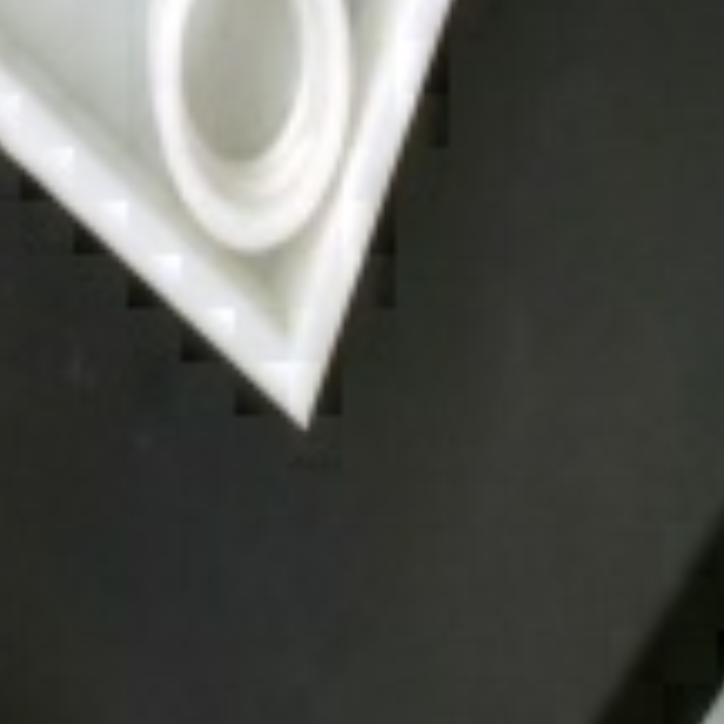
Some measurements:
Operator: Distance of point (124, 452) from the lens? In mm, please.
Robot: 206 mm
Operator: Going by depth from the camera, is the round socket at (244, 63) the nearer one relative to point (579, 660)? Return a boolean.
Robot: True
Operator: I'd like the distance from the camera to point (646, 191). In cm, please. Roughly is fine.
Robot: 23 cm
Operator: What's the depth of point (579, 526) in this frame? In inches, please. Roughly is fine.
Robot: 9 in
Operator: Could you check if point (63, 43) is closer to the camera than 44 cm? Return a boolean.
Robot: True
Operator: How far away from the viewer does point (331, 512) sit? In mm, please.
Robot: 220 mm
